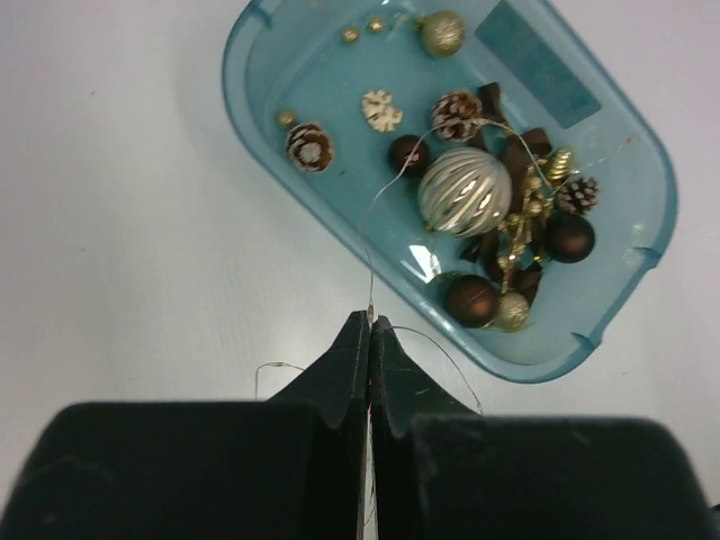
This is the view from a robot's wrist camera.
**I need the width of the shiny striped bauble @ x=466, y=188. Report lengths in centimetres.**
about 7.4 centimetres

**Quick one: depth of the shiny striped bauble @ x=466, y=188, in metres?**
about 0.341 metres

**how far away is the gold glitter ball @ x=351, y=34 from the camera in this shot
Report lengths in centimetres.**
about 37.9 centimetres

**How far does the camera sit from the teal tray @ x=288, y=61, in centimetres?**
about 35.3 centimetres

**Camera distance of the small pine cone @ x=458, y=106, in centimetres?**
about 37.4 centimetres

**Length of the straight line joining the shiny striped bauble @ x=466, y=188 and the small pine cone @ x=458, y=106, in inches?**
about 3.3 inches

